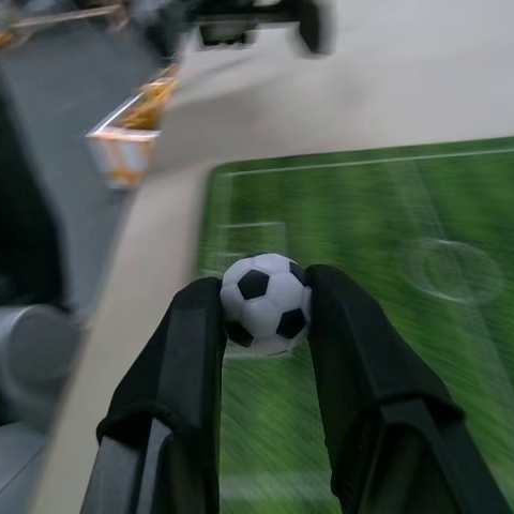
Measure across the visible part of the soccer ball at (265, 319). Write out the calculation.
Physical span: about 2.2 cm
Edge pixels: (265, 254), (265, 356)
Span in the image = 356 - 254 = 102 px
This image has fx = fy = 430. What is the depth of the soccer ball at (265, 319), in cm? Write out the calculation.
Distance from the camera = focal length * physical span / span in the image = 430 * 2.2 / 102 = 9.3 cm
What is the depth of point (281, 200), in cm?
23.7
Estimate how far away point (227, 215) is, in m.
0.236
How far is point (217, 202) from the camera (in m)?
0.246
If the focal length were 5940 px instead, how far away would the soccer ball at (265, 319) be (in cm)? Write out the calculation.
Distance from the camera = focal length * physical span / span in the image = 5940 * 2.2 / 102 = 128.1 cm
